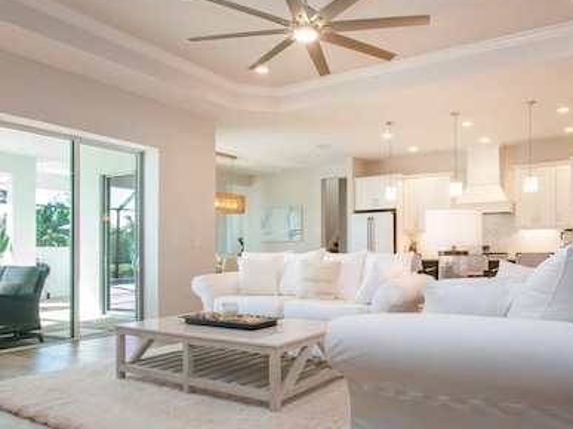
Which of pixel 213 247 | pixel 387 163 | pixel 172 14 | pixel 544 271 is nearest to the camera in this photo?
pixel 544 271

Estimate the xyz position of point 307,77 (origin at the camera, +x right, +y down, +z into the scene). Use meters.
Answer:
(0.25, -1.62, 5.83)

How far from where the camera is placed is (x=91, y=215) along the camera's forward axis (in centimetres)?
566

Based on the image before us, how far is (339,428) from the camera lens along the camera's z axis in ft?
8.02

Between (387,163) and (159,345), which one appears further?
(387,163)

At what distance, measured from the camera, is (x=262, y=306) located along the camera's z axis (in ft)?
15.1

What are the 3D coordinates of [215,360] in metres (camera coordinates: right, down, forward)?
(-0.54, 1.12, 3.74)

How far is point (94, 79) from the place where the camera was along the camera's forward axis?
5.19 metres

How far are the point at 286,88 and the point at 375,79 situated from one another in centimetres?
120

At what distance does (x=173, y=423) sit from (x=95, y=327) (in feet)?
10.9

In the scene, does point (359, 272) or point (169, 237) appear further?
point (169, 237)

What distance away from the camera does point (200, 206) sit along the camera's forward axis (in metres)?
6.47

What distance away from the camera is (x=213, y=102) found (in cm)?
594

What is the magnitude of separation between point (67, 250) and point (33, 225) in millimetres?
435

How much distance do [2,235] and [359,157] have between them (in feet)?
21.4

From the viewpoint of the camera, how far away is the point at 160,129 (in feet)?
19.6

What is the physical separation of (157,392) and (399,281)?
1982 millimetres

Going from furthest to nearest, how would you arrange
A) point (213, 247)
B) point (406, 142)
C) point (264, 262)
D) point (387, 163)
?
point (387, 163) > point (406, 142) > point (213, 247) > point (264, 262)

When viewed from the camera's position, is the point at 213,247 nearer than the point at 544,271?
No

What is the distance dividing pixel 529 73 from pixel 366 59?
1.64 metres

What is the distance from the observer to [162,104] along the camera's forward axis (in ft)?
19.7

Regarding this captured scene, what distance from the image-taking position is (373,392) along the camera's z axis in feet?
5.64

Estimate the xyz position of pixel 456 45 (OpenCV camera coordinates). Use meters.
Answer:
(1.70, -1.69, 4.84)
